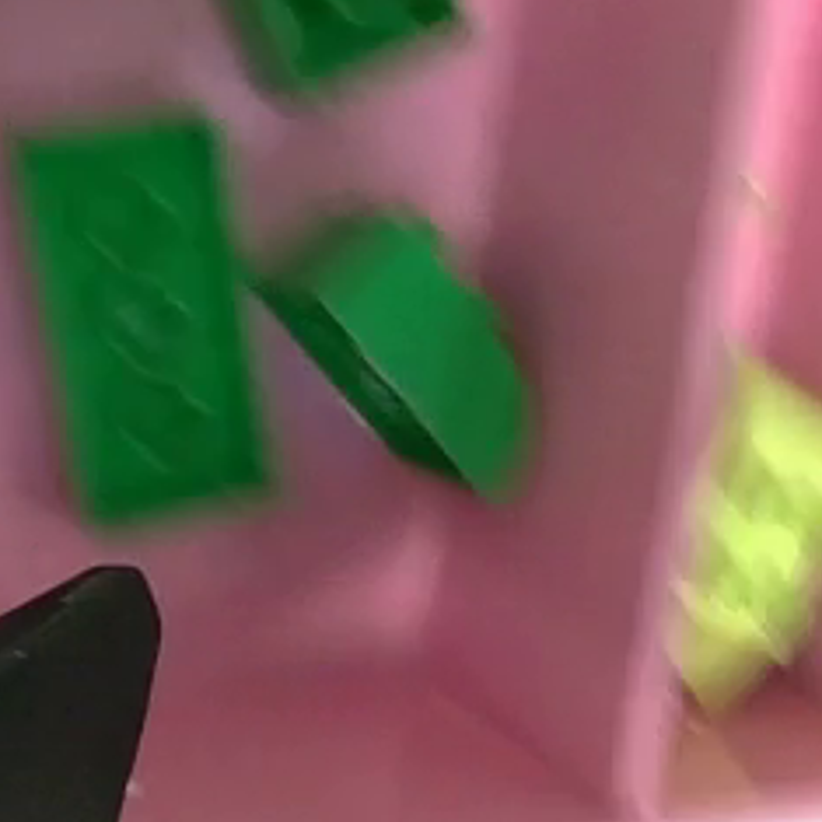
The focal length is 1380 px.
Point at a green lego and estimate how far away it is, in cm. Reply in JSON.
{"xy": [127, 204], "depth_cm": 20.8}
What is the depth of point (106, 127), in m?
0.204
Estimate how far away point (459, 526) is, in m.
0.256
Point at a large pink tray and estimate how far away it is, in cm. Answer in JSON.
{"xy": [764, 92], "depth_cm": 20.0}
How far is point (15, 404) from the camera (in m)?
0.215
